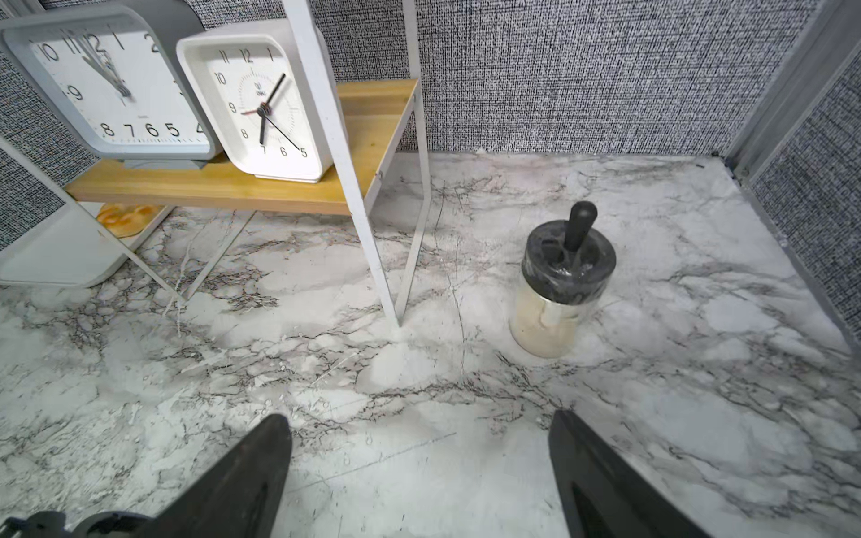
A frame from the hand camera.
To get rid of the white clock near [240, 62] with a single half-width crop, which side should I cut away, right or left?
left

If something is placed just right of the grey clock near [94, 54] in the picture, is it on the side of the grey clock near [94, 54] that faces the white clock near [240, 62]?
yes

If I pad the canvas so the grey clock near [94, 54] ends up centred, which side needs no padding, left or right?
right

